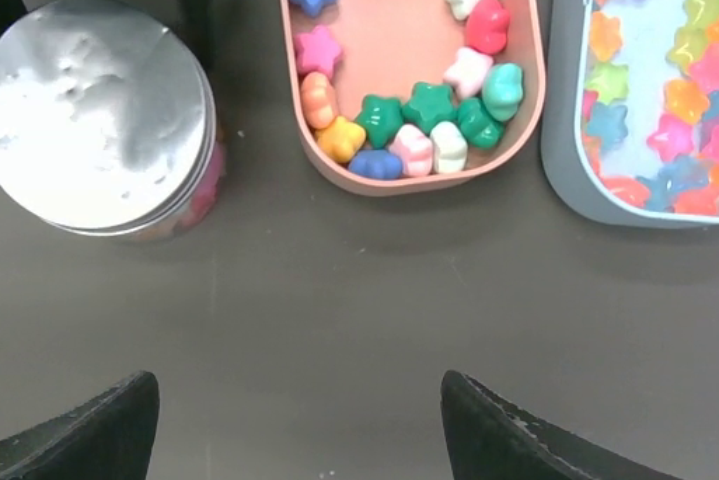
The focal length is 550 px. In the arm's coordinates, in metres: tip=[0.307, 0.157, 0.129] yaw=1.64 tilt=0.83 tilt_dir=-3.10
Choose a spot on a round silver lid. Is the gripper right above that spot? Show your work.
Round silver lid: pixel (93, 107)
Where the gripper would land: (294, 342)
Gap right in the image ≈ -0.072 m
Gap up in the image ≈ 0.088 m
Image right, in the arm's axes = (cos(yaw), sin(yaw)) = (cos(1.64), sin(1.64)) = (-0.069, 0.998)
Image up, in the arm's axes = (-sin(yaw), cos(yaw)) = (-0.998, -0.069)
Move = gap right × image right + gap up × image up = -0.072 × (-0.069, 0.998) + 0.088 × (-0.998, -0.069) = (-0.083, -0.078) m
Goal = tip + move = (0.307, 0.157) + (-0.083, -0.078) = (0.224, 0.079) m
Length of the move = √((-0.083)² + (-0.078)²) = 0.114 m
Lined up (within 0.02 m)? 0.114 ≥ 0.02, so no
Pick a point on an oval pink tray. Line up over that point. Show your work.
Oval pink tray: pixel (398, 32)
Where the gripper would land: (294, 342)
Gap right in the image ≈ 0.046 m
Gap up in the image ≈ 0.144 m
Image right, in the arm's axes = (cos(yaw), sin(yaw)) = (cos(1.64), sin(1.64)) = (-0.069, 0.998)
Image up, in the arm's axes = (-sin(yaw), cos(yaw)) = (-0.998, -0.069)
Move = gap right × image right + gap up × image up = 0.046 × (-0.069, 0.998) + 0.144 × (-0.998, -0.069) = (-0.147, 0.036) m
Goal = tip + move = (0.307, 0.157) + (-0.147, 0.036) = (0.160, 0.193) m
Length of the move = √((-0.147)² + 0.036²) = 0.151 m
Lined up already (within 0.02 m)? 0.151 ≥ 0.02, so no
